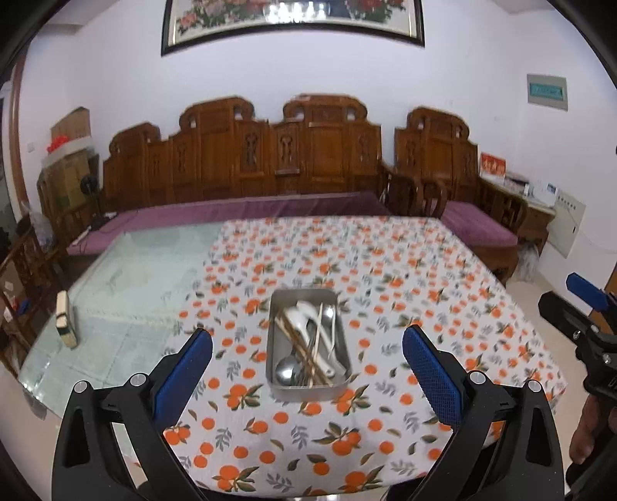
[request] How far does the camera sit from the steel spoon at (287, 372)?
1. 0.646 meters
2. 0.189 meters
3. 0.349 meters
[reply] 3. 0.349 meters
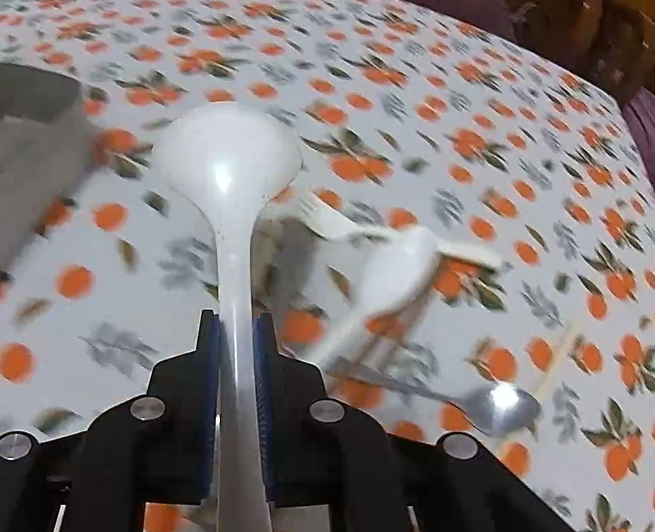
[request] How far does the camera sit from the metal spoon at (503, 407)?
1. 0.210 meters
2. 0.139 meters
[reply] 1. 0.210 meters
